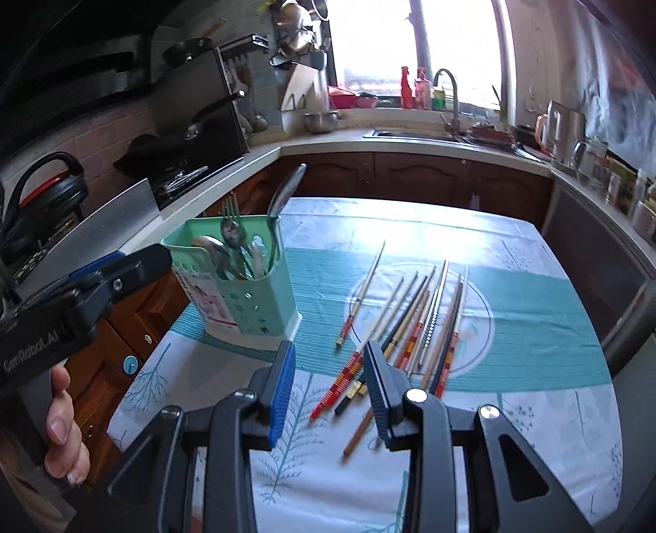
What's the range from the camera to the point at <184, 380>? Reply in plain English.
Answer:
Its depth is about 26.2cm.
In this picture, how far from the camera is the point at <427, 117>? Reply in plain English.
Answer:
It's 108.7cm away.
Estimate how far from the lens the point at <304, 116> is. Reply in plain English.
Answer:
104.8cm.
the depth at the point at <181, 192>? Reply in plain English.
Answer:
Roughly 54.2cm from the viewpoint.
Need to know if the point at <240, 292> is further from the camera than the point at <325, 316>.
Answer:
No
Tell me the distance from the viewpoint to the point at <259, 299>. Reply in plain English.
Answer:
Estimated at 24.5cm.
